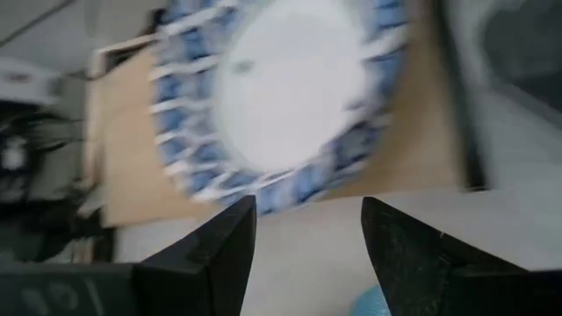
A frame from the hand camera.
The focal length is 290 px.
Give me the depth of the spot at pixel (75, 227). In cm, please. Answer in JSON.
Answer:
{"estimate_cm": 58.7}
In terms of distance from the camera, does the spot at pixel (138, 139) exceed the spot at pixel (223, 58)? Answer in JSON.
Answer:
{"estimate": true}
How far does the camera sit from the spot at pixel (510, 132), in cm? Answer in JSON.
Answer:
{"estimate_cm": 27.2}
Of the spot at pixel (499, 196) and the spot at pixel (266, 64), which sits deeper in the scene? Answer in JSON.
Answer:
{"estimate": "spot at pixel (499, 196)"}
So is the spot at pixel (342, 203) further from the camera than 70 cm, would you say? Answer in JSON.
Answer:
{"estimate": false}
Give the 3D distance separating the spot at pixel (499, 196) and the spot at pixel (223, 58). In cm, please. Answer in JSON.
Answer:
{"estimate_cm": 29.1}
